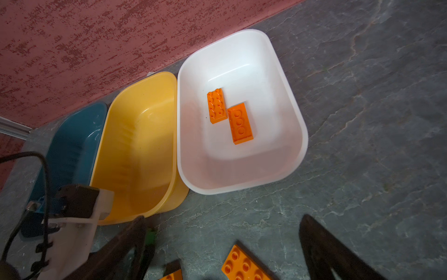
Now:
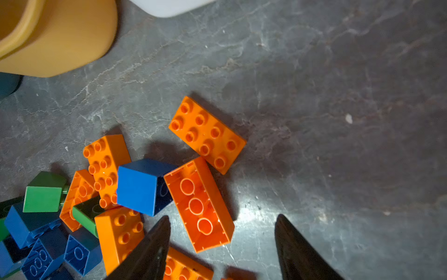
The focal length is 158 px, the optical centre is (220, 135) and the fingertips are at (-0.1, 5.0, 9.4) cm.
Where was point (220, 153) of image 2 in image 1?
out of view
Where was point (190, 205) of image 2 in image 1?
out of view
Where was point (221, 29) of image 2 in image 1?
[255, 200]
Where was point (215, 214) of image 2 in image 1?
out of view
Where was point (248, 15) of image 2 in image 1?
[270, 194]
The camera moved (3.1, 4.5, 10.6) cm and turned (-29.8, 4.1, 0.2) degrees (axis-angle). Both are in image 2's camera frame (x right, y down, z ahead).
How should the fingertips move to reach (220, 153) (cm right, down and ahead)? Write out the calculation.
Same point in image 1: out of view, so can't triangulate
Estimated depth ≈ 12.9 cm
Right of the camera = (x − centre x) × depth / focal length = (220 − 220) × 12.9 / 158 = 0.0 cm
Down from the camera = (y − centre y) × depth / focal length = (153 − 135) × 12.9 / 158 = 1.5 cm
Offset = (right, down, depth) − fingertips = (0.0, 1.5, 12.9) − (-0.1, 5.0, 9.4) = (0.1, -3.5, 3.5) cm
If I closed now, would that point be between the fingertips? no
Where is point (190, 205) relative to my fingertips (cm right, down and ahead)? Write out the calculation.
Same point in image 1: out of view, so can't triangulate
Estimated depth ≈ 12.6 cm
Right of the camera ≈ -2.4 cm
Down from the camera ≈ 5.2 cm
Offset = (right, down, depth) − fingertips = (-2.4, 5.2, 12.6) − (-0.1, 5.0, 9.4) = (-2.3, 0.2, 3.2) cm
If I closed now, would that point be between the fingertips? no
